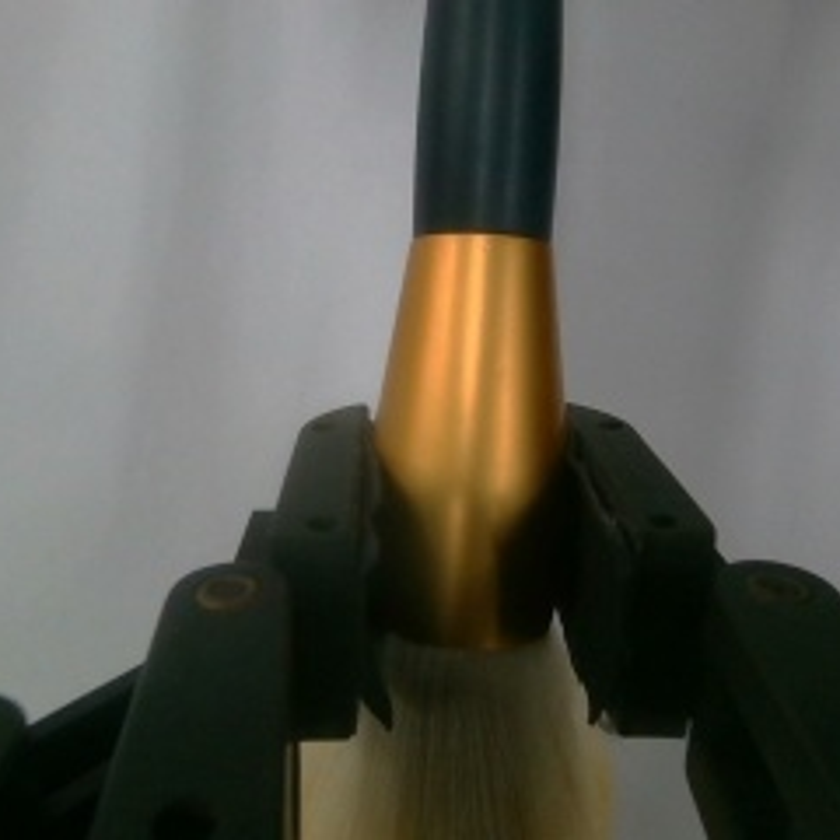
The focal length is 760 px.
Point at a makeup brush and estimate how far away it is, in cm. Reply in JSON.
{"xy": [488, 764], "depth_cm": 7.4}
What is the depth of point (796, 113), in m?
0.174
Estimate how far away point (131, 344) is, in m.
0.163
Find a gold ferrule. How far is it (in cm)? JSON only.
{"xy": [467, 428], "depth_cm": 7.4}
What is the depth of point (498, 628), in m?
0.077
